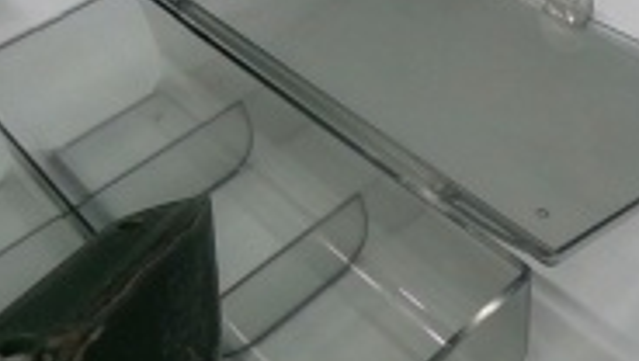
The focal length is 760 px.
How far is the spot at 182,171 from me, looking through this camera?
259mm or so.
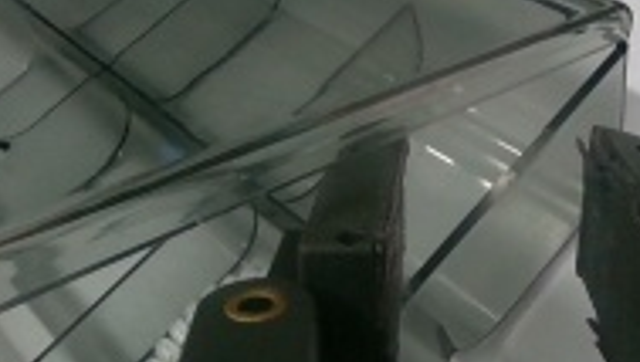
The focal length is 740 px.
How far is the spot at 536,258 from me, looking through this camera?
158mm or so.
